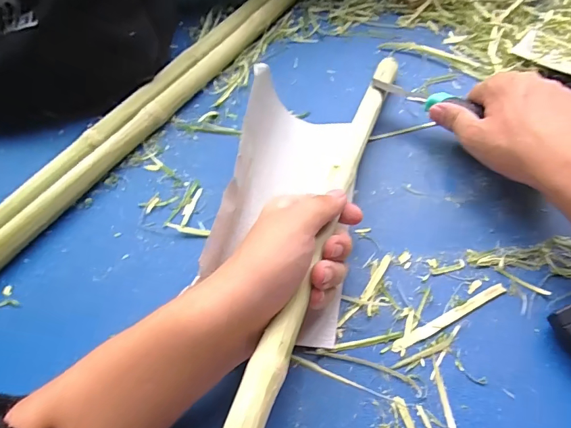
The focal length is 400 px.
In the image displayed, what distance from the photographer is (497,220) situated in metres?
0.333

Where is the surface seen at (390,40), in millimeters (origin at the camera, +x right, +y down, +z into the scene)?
(129, -208, 494)

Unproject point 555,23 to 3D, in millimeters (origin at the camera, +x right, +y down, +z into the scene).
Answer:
(326, -229, 473)

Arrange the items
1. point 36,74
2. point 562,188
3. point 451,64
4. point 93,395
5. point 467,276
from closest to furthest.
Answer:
point 93,395 < point 562,188 < point 467,276 < point 36,74 < point 451,64

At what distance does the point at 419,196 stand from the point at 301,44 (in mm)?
256

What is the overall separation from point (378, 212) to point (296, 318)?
0.145 m

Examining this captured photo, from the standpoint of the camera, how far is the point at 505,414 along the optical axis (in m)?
0.243

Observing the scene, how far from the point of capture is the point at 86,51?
42.3 centimetres

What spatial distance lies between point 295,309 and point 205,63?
32.3 cm

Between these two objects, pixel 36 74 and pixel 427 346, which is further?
pixel 36 74

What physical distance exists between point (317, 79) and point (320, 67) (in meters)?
0.023

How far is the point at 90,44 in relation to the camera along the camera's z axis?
42.2 cm

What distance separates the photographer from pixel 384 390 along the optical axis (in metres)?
0.261

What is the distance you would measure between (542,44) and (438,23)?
12.5cm

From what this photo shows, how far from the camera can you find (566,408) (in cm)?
24.1

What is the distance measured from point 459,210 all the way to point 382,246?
3.15 inches

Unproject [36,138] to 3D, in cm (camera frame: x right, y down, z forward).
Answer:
(-24.5, -7.3, 44.2)

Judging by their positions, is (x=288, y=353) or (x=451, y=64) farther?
(x=451, y=64)

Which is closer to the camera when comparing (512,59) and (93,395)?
(93,395)

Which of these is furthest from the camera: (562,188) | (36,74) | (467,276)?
(36,74)

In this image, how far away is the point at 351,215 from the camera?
1.034 feet

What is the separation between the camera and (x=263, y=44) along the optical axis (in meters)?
0.500

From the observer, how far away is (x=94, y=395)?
203 millimetres
